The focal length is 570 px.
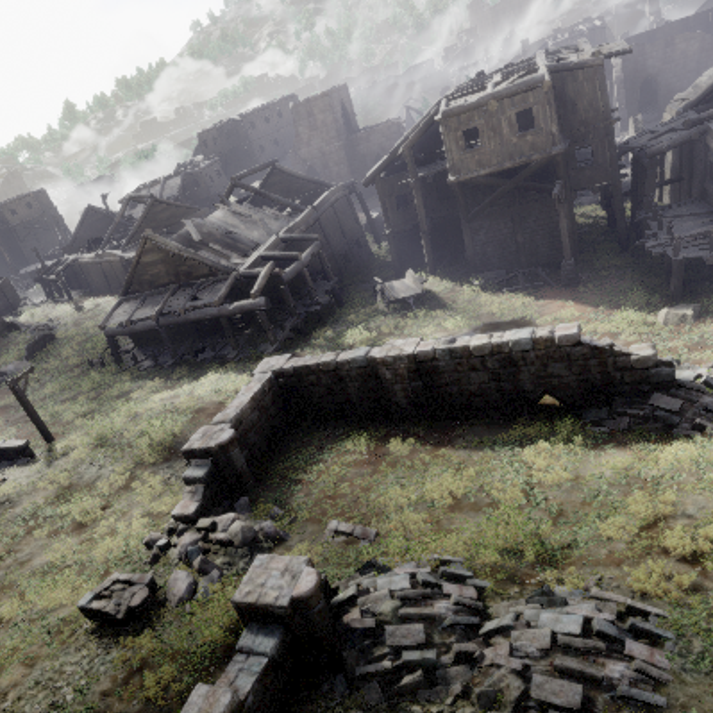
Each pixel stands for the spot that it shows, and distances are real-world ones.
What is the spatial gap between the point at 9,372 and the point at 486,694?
116 feet

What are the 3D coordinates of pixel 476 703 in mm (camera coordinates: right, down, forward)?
(1964, 5744, 9157)

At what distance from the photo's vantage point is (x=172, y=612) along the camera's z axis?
1272cm

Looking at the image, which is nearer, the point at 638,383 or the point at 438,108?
the point at 638,383

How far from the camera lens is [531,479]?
15.1 metres

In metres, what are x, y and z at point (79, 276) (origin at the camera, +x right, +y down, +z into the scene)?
(-25.55, -7.30, 51.27)

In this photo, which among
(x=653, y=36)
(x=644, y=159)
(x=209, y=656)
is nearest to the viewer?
(x=209, y=656)

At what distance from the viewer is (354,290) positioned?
36.8m

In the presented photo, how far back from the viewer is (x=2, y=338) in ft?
129

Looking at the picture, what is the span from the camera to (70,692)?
11101mm

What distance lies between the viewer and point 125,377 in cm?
3060

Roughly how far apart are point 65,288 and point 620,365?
4659 centimetres

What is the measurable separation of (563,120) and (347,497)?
22.4 meters

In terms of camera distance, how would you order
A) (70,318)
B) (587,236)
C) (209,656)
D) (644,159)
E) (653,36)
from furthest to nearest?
(653,36), (70,318), (587,236), (644,159), (209,656)

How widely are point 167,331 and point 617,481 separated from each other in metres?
23.7

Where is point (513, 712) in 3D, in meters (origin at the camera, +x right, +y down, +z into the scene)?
(2.49, 5.69, 8.88)

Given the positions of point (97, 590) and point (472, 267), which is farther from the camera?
point (472, 267)

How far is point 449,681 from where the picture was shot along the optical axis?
389 inches

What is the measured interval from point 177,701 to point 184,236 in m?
25.7

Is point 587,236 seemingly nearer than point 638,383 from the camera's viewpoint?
No

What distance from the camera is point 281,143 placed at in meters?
73.8

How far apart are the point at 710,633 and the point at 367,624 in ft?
18.7

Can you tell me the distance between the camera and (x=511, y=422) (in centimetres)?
1797
